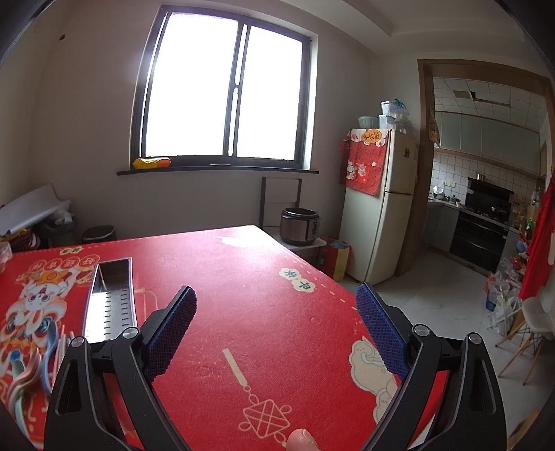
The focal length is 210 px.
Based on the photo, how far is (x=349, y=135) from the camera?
1.72m

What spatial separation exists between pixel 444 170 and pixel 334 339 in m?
3.88

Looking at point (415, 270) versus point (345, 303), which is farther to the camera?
point (415, 270)

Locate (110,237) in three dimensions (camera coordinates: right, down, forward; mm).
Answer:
(-937, 36, 982)

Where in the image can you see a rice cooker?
[299, 226]

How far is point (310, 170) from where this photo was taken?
179.6 cm

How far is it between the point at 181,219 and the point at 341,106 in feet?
5.61

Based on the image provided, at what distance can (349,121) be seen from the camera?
1788mm

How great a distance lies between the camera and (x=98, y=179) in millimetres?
992

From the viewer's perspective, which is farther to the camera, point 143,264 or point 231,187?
point 231,187

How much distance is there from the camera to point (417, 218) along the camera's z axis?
1781 mm

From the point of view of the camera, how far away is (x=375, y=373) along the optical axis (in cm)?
23.2

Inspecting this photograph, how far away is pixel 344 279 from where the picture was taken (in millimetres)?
1920

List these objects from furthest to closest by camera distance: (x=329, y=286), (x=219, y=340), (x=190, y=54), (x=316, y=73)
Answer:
(x=316, y=73), (x=190, y=54), (x=329, y=286), (x=219, y=340)

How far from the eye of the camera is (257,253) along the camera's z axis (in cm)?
60.4

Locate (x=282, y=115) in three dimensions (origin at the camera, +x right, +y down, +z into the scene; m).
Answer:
(0.084, -0.998, 1.652)

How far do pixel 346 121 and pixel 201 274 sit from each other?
193.8 cm

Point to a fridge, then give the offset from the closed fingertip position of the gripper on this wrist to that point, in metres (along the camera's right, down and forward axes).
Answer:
[377, 207], offset (0.835, -0.222, 1.435)

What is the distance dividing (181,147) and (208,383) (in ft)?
4.89
